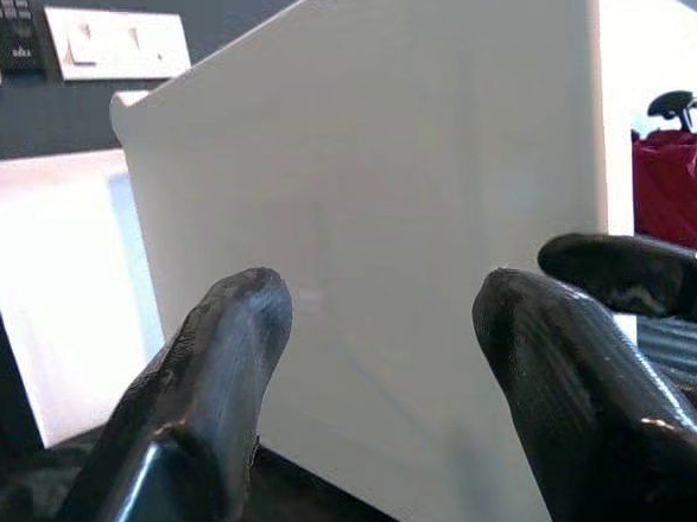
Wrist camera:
Q: Distance between pixel x=90, y=51 and pixel x=45, y=309 please
(1) 30 cm
(2) 59 cm
A: (1) 30 cm
Q: Pixel x=334, y=228 and pixel x=21, y=269: which is further from the camera?
(1) pixel x=21, y=269
(2) pixel x=334, y=228
A: (1) pixel x=21, y=269
Q: Please identify which of pixel x=90, y=51 and pixel x=456, y=96 is nearest the camera.
(1) pixel x=90, y=51
(2) pixel x=456, y=96
A: (2) pixel x=456, y=96
Q: Which is the far one, pixel x=518, y=23 or pixel x=45, y=309?
(1) pixel x=518, y=23
(2) pixel x=45, y=309
A: (2) pixel x=45, y=309
Q: Checking: how far is pixel x=241, y=313 from my camera right now?
(1) 63 cm
(2) 16 cm
(3) 8 cm
(4) 32 cm
A: (3) 8 cm
